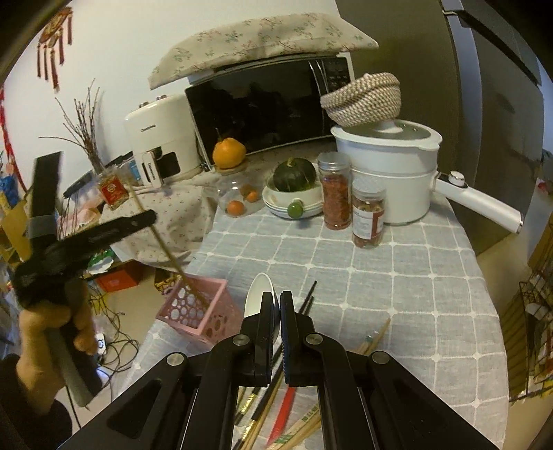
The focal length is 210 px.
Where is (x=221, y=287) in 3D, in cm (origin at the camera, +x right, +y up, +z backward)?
(-6.7, -5.1, -24.3)

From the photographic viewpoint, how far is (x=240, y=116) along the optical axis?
1.571 feet

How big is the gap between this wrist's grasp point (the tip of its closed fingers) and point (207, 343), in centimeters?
15.8

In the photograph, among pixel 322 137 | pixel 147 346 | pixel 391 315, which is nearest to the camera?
pixel 391 315

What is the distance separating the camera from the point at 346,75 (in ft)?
1.42

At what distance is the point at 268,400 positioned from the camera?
0.687 ft

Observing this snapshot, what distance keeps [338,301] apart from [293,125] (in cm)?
46.2

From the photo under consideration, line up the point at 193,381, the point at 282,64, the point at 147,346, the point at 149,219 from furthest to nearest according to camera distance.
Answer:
the point at 282,64 > the point at 147,346 > the point at 149,219 > the point at 193,381

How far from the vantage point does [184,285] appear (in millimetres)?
265

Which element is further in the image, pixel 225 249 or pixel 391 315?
pixel 225 249

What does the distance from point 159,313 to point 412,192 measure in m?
0.45

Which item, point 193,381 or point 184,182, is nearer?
point 193,381

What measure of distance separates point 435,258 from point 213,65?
2.072 feet

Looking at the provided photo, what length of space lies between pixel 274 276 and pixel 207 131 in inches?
16.29

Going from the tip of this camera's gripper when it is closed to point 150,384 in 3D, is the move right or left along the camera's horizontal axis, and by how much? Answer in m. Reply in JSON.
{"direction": "left", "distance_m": 0.043}

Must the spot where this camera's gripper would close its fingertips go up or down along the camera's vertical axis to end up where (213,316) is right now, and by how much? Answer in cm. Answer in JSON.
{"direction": "down", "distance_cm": 4.5}

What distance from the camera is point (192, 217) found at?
0.63 m

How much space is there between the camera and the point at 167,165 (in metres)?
0.57

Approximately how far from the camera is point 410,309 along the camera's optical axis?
0.843 feet

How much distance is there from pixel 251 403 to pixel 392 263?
307 mm

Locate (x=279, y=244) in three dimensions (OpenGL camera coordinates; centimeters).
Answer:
(0.2, -0.2, -42.6)

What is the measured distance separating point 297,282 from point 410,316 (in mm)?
189

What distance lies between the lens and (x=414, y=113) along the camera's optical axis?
1.510ft

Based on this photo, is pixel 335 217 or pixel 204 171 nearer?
pixel 335 217

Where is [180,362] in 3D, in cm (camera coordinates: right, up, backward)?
(-3.5, -4.2, -6.2)

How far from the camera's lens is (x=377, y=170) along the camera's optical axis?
1.059ft

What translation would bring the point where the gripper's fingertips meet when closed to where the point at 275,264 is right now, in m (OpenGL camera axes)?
(-0.006, -0.003, -0.259)
